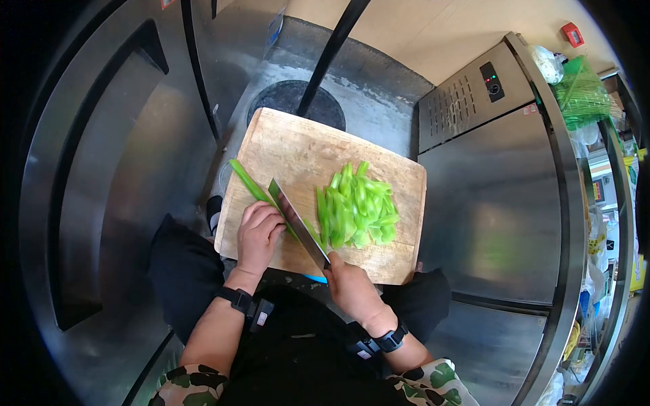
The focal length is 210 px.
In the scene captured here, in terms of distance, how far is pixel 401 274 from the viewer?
1.620 feet

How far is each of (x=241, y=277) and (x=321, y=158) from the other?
0.30 m

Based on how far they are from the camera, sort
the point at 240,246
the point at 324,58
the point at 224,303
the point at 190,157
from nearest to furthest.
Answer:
the point at 224,303 → the point at 240,246 → the point at 190,157 → the point at 324,58

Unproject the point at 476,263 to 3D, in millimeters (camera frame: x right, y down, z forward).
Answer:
(443, 176, 479)

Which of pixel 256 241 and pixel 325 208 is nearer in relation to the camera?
pixel 256 241

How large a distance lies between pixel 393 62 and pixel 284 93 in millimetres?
536

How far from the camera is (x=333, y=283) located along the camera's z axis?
0.32 m

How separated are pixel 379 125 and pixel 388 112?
0.414 feet

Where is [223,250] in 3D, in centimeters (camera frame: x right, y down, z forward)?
(-20.2, 9.2, 37.3)

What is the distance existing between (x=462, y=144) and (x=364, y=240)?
1.832 ft

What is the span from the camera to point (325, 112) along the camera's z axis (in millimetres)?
846

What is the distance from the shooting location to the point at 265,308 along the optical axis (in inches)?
12.99

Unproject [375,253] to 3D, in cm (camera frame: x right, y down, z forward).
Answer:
(11.8, 12.1, 47.6)

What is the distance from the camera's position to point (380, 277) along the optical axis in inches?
18.55

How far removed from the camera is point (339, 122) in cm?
87.9

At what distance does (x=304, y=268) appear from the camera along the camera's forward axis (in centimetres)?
42.0

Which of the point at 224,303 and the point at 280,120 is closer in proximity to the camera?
the point at 224,303

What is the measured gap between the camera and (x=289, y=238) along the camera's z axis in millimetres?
416

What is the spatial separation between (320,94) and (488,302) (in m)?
1.02

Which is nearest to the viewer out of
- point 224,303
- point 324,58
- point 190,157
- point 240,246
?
point 224,303

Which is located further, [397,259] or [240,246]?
[397,259]

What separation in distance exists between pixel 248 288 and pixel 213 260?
97mm

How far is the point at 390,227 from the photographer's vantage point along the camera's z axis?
0.47m
